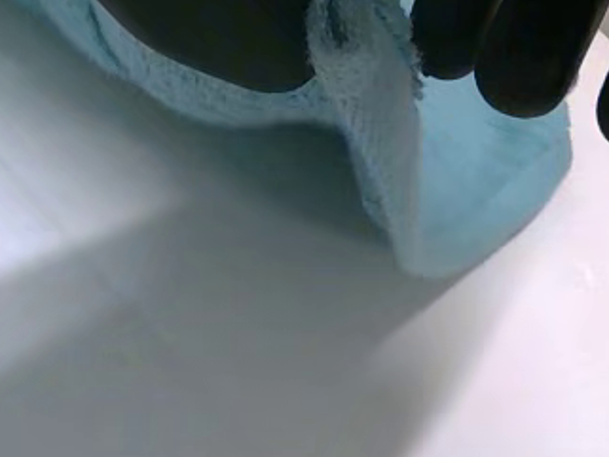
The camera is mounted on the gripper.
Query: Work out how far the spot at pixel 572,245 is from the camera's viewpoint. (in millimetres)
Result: About 312 mm.
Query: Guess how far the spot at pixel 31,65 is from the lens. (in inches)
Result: About 8.5 in.
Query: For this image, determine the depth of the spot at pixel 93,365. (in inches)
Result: About 6.7 in.
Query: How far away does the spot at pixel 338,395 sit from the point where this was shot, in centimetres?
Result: About 20.0 cm.
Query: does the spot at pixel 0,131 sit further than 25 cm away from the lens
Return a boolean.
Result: False
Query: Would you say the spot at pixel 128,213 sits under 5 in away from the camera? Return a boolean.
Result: False
